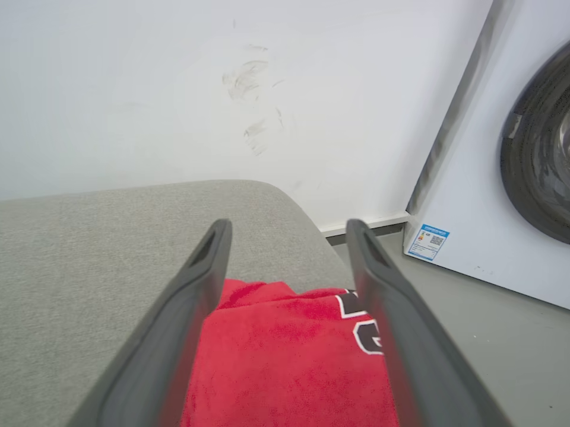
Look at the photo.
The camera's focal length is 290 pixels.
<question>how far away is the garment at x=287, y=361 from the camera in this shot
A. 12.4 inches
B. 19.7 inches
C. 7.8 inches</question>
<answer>C.</answer>
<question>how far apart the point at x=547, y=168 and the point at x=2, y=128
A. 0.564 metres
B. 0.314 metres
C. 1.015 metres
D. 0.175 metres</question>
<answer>C.</answer>
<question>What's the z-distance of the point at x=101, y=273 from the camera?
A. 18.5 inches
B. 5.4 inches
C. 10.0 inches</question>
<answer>C.</answer>
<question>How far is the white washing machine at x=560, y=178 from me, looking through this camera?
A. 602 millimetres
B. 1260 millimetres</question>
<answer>A.</answer>
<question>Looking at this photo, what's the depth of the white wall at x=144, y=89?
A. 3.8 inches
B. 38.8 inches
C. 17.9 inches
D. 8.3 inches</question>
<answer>C.</answer>
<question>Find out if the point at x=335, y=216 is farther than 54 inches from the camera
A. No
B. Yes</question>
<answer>A.</answer>
